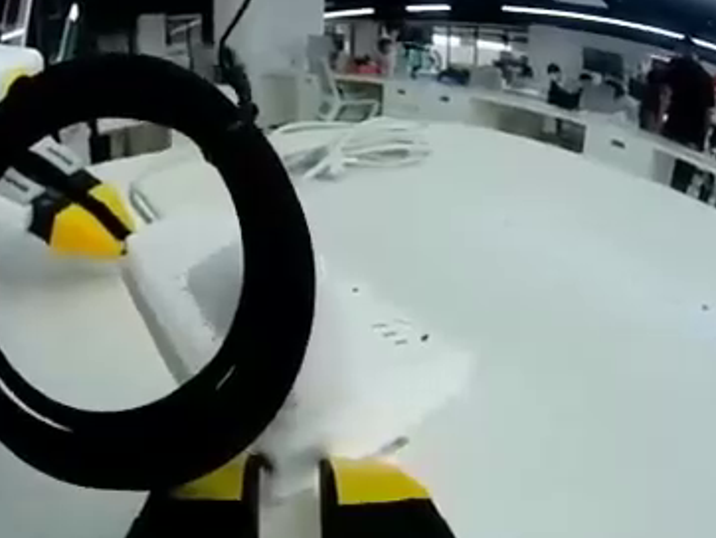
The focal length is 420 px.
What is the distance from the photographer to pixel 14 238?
28.6cm

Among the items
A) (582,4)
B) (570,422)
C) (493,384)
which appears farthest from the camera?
(582,4)

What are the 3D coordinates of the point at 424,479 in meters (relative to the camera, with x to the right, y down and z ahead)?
(0.026, 0.074, 0.135)

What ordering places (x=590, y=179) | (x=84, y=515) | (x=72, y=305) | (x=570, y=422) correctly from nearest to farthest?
1. (x=84, y=515)
2. (x=570, y=422)
3. (x=72, y=305)
4. (x=590, y=179)

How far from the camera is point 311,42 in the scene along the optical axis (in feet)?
11.250

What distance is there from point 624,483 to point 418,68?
4.658 m

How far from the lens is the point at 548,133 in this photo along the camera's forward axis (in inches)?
111.79

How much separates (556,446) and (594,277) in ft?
0.599

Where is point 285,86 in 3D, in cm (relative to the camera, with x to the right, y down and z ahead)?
(-70.6, -192.4, 404.7)

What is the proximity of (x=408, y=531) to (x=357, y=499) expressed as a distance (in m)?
0.017

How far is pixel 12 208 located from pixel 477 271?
0.305 metres

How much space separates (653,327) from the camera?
0.230 metres

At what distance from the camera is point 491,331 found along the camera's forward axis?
21.9 cm

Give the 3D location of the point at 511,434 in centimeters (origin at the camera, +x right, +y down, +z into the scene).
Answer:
(6.5, 6.6, 15.5)

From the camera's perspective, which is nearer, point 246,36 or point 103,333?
point 103,333

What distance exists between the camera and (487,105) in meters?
2.527

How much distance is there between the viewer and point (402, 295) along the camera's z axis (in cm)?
24.7

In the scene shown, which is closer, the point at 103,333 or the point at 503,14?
the point at 103,333

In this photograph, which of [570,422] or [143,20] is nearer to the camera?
[570,422]

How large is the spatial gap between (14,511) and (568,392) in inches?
9.39

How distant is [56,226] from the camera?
0.202 m

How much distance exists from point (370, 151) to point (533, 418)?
0.411 meters

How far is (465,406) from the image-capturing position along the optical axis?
0.552ft
